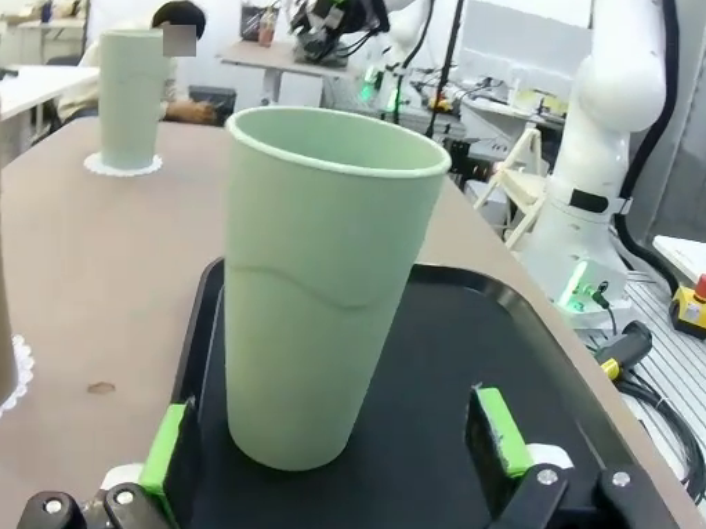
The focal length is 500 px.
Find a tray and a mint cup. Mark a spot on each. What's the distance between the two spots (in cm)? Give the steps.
Tray: pixel (398, 497), depth ≈ 22.2 cm
Mint cup: pixel (335, 192), depth ≈ 15.5 cm
Difference in the image plane ≈ 14.4 cm
Depth difference = 22.2 − 15.5 = 6.7 cm
Total distance = √(difference in the image plane² + depth difference²) = √(14.4² + 6.7²) = 15.9 cm
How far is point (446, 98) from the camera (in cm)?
237.5
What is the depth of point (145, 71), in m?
0.492
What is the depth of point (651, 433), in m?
0.488
